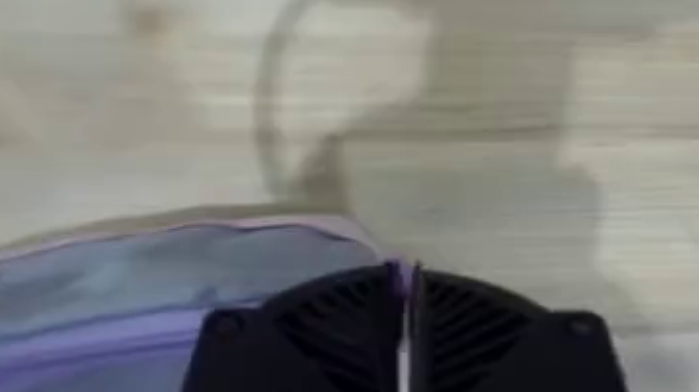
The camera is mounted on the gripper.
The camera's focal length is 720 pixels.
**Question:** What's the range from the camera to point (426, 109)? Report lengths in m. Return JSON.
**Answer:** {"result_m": 0.307}

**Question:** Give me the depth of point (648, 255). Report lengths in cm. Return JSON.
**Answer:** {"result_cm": 31.6}

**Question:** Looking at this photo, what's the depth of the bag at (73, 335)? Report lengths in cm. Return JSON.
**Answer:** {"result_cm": 23.9}

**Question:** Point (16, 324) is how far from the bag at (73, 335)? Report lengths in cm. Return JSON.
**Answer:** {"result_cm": 2.4}

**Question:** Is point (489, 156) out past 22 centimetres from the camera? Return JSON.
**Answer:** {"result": true}

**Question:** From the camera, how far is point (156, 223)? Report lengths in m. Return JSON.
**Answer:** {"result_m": 0.321}

